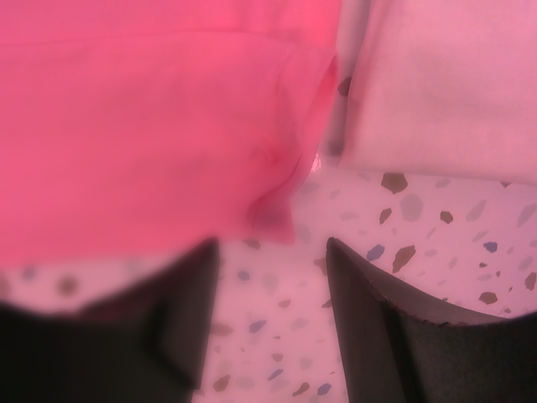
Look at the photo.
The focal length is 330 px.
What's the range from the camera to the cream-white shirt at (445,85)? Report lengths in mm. 170mm
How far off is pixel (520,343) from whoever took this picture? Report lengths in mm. 36mm
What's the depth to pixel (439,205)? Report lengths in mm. 248mm
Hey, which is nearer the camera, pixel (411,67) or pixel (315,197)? pixel (411,67)
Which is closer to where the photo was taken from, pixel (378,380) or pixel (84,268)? pixel (378,380)
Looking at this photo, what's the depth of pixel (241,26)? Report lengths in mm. 179mm
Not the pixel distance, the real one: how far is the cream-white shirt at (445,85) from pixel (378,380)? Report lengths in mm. 154mm
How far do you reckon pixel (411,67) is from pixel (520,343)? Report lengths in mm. 160mm
